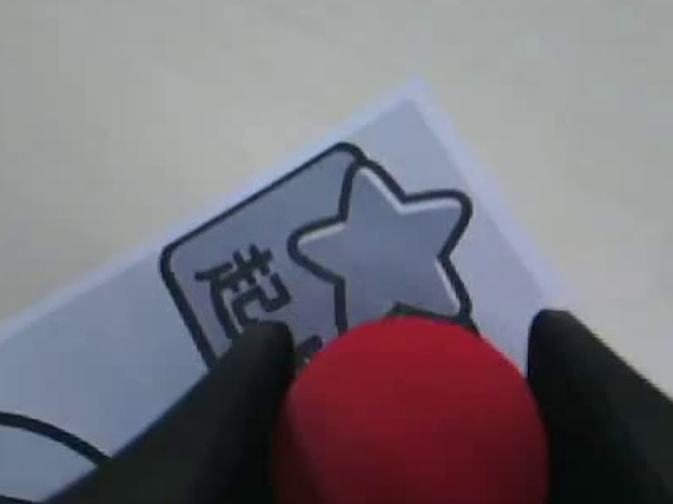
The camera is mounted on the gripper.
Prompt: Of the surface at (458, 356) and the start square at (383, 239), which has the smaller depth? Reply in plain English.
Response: Closer: the surface at (458, 356)

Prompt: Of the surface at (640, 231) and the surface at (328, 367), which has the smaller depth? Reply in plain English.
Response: Closer: the surface at (328, 367)

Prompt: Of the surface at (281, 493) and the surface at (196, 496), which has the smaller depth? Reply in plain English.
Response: Closer: the surface at (196, 496)

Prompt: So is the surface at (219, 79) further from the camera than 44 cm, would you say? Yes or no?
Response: No

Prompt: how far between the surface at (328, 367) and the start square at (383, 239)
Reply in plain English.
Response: Best guess: 6.7 cm.

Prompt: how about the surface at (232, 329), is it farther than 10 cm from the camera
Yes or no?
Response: Yes

